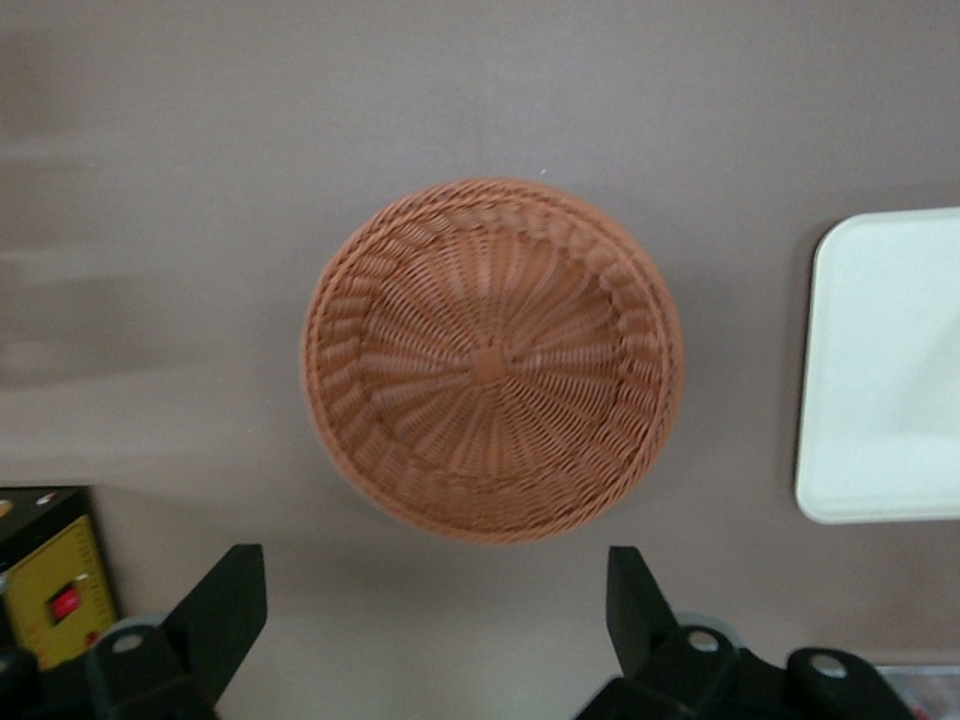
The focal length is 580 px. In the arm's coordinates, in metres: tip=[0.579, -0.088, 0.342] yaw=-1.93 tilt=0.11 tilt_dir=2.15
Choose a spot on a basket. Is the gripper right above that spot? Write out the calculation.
Basket: at (492, 362)
Where the gripper would land: (492, 331)
Error right in the image: about 0.000 m
Error up in the image: about -0.027 m
Image right, in the arm's axes = (cos(yaw), sin(yaw)) = (cos(-1.93), sin(-1.93)) = (-0.352, -0.936)
Image up, in the arm's axes = (-sin(yaw), cos(yaw)) = (0.936, -0.352)
Move = error right * image right + error up * image up = 0.000 * (-0.352, -0.936) + (-0.027) * (0.936, -0.352) = (-0.025, 0.010) m
New position = tip + move = (0.579, -0.088) + (-0.025, 0.010) = (0.554, -0.078) m
Distance to move = sqrt((-0.025)^2 + 0.010^2) = 0.027 m
Lined up (within 0.02 m)? 0.027 >= 0.02, so no
